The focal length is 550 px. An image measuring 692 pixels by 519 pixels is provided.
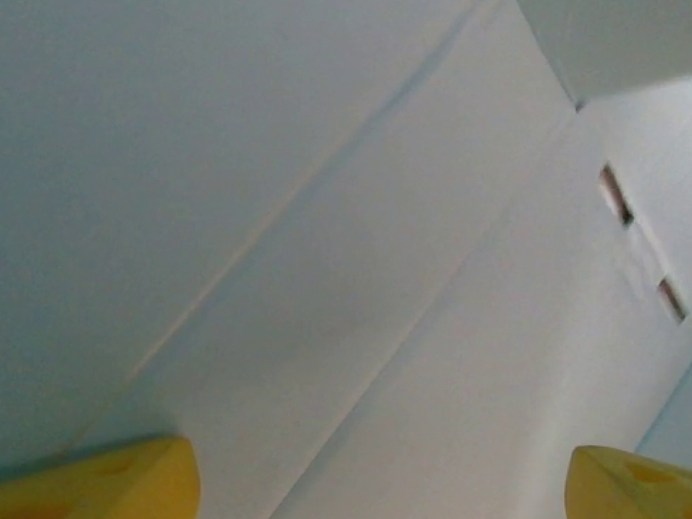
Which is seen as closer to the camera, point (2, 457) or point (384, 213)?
point (2, 457)

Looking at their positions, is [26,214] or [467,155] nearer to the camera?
[26,214]

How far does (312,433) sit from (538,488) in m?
0.079

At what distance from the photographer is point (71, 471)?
78 mm

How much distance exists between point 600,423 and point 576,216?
2.58 inches

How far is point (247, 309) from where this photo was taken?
0.095m

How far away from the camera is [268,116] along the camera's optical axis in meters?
0.093

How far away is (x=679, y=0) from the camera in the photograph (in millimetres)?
105

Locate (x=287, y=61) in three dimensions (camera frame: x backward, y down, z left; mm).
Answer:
(-93, -33, 10)

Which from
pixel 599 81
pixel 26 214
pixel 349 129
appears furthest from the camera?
pixel 599 81

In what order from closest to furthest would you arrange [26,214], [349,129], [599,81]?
[26,214]
[349,129]
[599,81]

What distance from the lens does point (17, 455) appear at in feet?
0.268

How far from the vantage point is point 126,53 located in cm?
8.2

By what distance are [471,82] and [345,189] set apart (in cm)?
3.7

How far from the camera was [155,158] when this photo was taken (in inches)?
3.35

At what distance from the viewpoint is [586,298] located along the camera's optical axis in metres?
0.145

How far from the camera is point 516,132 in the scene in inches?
4.80

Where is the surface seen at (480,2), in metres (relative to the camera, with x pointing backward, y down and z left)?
(-0.111, -0.052, -0.027)

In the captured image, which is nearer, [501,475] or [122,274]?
[122,274]

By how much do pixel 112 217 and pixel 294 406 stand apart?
4.6 cm

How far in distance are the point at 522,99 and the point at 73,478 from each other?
0.110m

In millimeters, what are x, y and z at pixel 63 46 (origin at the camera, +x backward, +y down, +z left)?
(-78, -29, 39)
